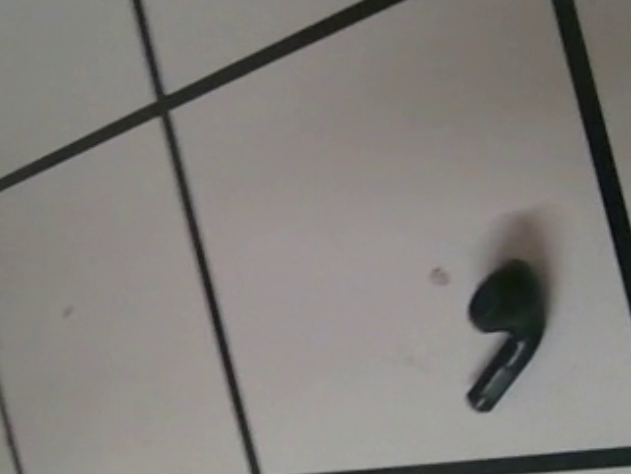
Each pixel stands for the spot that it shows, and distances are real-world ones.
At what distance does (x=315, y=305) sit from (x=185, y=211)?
1.75 inches

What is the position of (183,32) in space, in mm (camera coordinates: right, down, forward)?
(-33, -50, 195)

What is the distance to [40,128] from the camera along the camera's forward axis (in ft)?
0.744

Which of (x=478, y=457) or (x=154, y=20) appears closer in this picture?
(x=478, y=457)

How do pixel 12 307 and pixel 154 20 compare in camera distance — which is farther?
pixel 12 307

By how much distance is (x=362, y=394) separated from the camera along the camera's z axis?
0.577 feet

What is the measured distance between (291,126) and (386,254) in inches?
1.46

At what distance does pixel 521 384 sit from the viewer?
6.13 inches

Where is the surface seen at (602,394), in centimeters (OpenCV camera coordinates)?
(5.5, 3.0, 14.7)

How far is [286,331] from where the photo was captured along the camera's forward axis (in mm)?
186

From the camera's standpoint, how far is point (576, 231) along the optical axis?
0.485 ft

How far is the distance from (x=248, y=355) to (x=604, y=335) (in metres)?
0.086

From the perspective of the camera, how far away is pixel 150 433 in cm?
21.4

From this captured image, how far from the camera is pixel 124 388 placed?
0.714ft

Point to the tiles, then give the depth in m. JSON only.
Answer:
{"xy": [358, 172], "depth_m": 0.172}

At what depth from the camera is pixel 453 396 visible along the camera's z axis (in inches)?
6.45

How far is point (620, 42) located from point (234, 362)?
0.371ft
